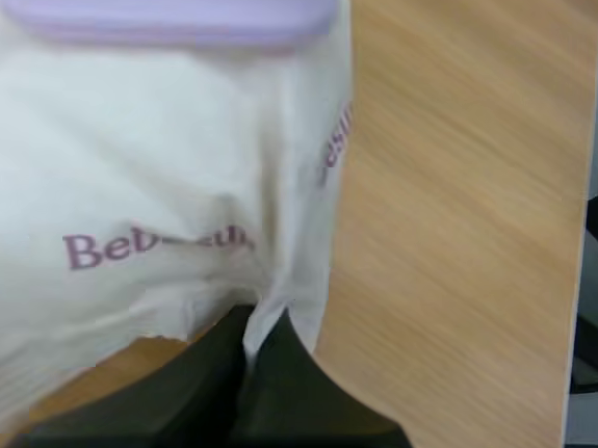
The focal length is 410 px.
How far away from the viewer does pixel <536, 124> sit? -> 27 centimetres.
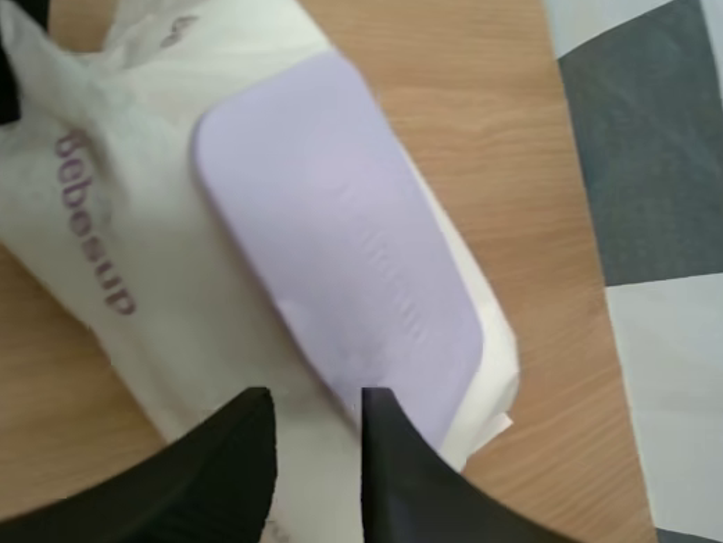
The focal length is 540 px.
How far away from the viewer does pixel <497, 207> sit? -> 30 centimetres.
